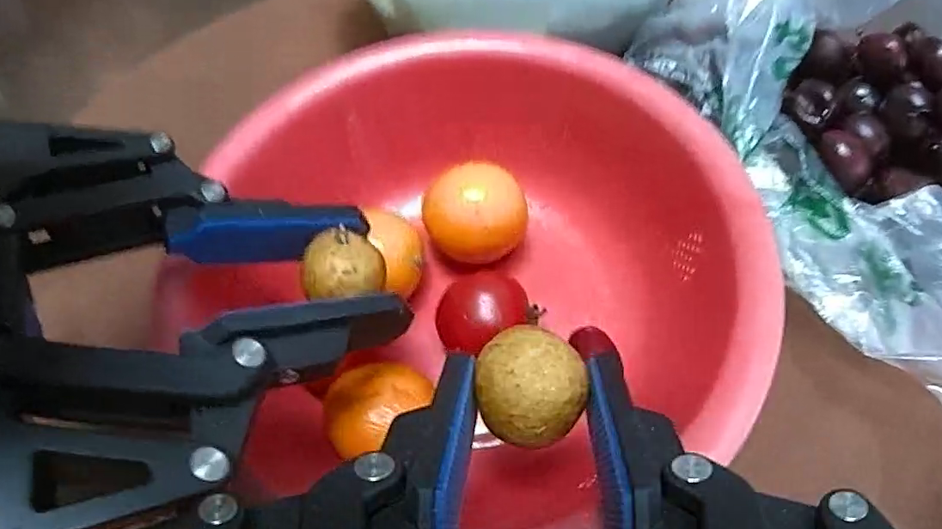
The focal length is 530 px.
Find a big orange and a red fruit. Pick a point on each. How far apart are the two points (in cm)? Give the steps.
Big orange: at (473, 203), depth ≈ 18.4 cm
Red fruit: at (482, 305), depth ≈ 16.9 cm
Gap across the image ≈ 3.4 cm
Depth gap = 18.4 − 16.9 = 1.5 cm
Straight-line distance = √(gap across the image² + depth gap²) = √(3.4² + 1.5²) = 3.7 cm
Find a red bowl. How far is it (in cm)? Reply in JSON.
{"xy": [649, 242], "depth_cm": 19.1}
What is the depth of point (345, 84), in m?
0.191
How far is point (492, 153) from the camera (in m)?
0.219
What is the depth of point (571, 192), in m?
0.214
